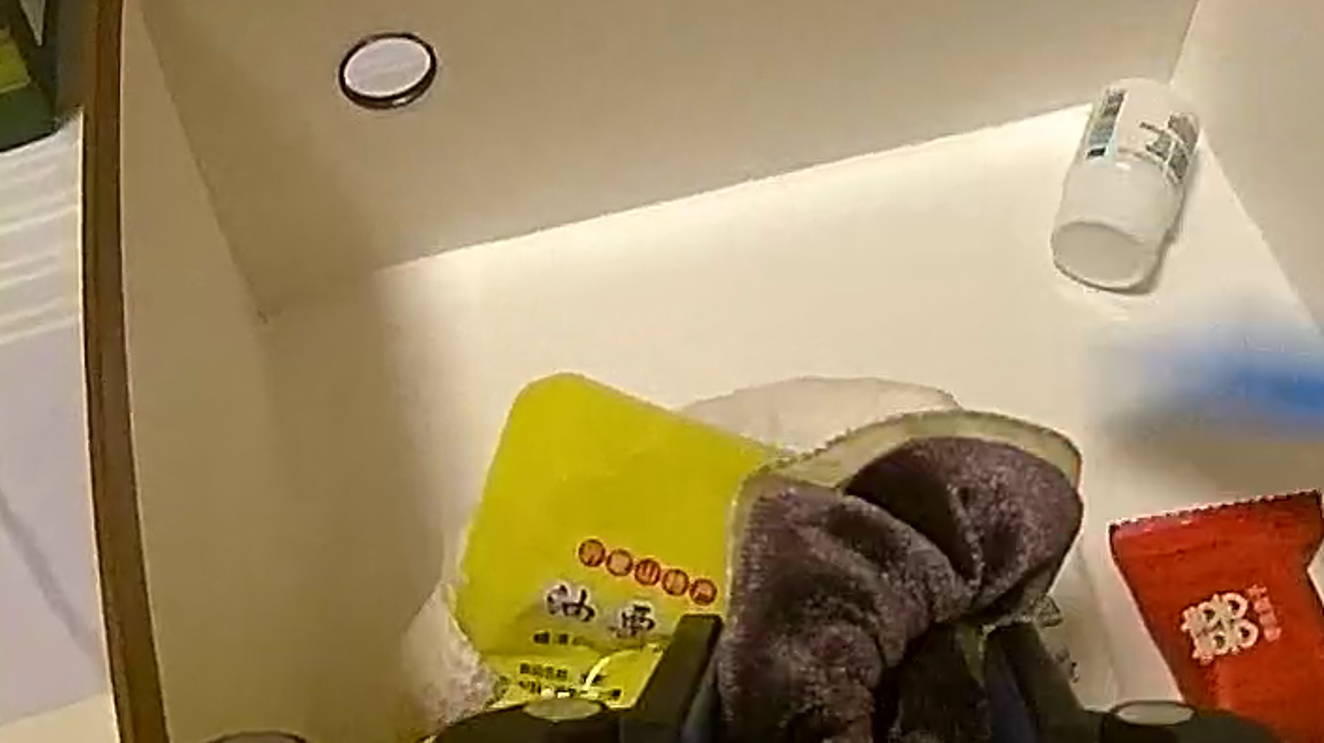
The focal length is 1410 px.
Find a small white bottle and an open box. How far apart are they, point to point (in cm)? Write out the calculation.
Small white bottle: pixel (1125, 184), depth ~ 31.9 cm
Open box: pixel (716, 6), depth ~ 28.5 cm
Offset across the image ~ 9.7 cm
Depth offset = 31.9 - 28.5 = 3.4 cm
Straight-line distance = sqrt(offset across the image**2 + depth offset**2) = sqrt(9.7**2 + 3.4**2) = 10.3 cm
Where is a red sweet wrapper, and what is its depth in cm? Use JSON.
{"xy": [1232, 623], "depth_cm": 26.3}
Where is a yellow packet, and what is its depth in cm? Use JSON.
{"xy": [588, 509], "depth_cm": 19.4}
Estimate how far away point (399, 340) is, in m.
0.30
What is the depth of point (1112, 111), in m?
0.33
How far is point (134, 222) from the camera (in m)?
0.20
